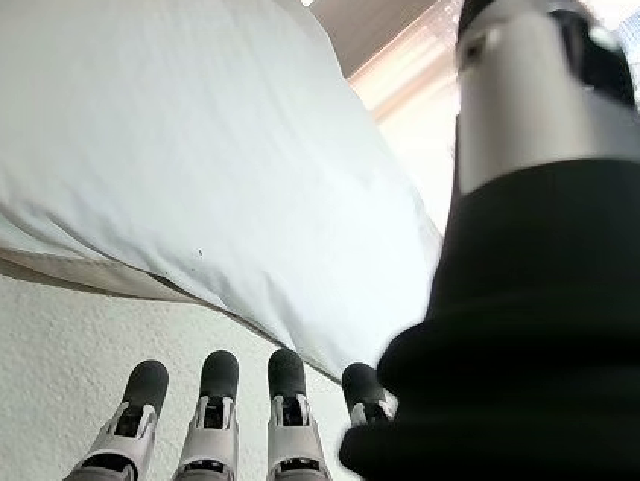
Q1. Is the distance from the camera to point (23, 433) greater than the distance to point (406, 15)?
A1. No

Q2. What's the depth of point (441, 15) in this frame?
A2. That's 260.8 cm.

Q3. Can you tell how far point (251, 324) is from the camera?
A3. Approximately 48.5 cm.

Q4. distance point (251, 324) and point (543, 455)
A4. Estimated: 45.4 cm.

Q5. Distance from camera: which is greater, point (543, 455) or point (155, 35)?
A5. Farther: point (155, 35)

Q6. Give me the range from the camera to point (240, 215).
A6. About 50.8 cm.

